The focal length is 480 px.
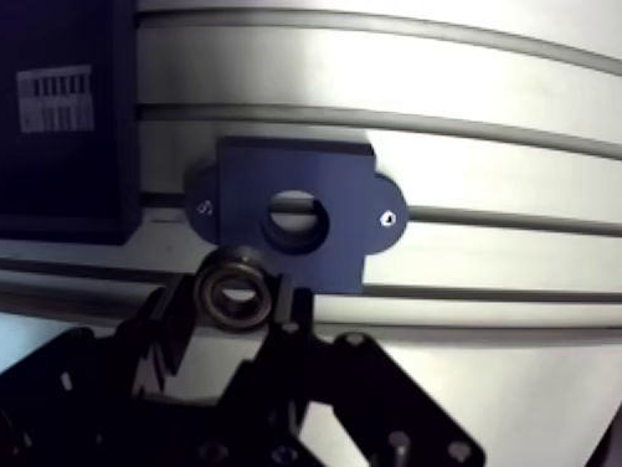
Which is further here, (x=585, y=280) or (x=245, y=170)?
(x=585, y=280)

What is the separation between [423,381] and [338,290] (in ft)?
0.323

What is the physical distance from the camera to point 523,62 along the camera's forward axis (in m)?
0.220

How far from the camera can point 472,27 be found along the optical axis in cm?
21.7

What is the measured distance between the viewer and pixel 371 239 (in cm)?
25.1

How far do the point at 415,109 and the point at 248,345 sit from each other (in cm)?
16.8

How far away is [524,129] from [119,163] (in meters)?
0.213

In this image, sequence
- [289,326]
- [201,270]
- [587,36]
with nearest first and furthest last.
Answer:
[289,326], [201,270], [587,36]

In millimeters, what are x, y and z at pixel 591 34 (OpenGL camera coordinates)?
(152, 110, -210)

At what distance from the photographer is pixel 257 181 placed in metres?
0.225

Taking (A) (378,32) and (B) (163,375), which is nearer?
(B) (163,375)

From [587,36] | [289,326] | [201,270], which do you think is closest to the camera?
[289,326]

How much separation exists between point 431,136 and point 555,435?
0.259m

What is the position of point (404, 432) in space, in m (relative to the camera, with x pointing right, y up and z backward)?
(0.019, -0.042, -0.092)

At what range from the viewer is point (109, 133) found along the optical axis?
23.4cm

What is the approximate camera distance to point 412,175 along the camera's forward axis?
24.8cm

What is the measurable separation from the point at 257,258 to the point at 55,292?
191 millimetres

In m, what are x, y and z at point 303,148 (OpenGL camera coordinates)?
(-0.004, 0.040, -0.222)

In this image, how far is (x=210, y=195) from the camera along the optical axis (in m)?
0.245

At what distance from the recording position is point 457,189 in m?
0.250

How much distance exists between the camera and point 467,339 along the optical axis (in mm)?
283

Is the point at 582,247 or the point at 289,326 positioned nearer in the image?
the point at 289,326

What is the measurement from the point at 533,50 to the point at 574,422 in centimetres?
27.6
